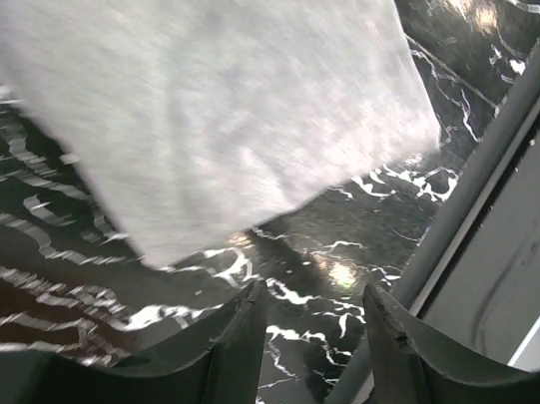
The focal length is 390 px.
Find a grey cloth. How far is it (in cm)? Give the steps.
Pixel: (210, 115)
Endpoints: (49, 133), (438, 133)
Apparent size = 438 - 49 = 389 px
Real size ≈ 26.7 cm
Distance = focal length · real size / apparent size = 390 · 26.7 / 389 = 26.8 cm
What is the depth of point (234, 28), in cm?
24.2
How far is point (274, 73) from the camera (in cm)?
25.6
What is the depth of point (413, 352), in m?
0.083
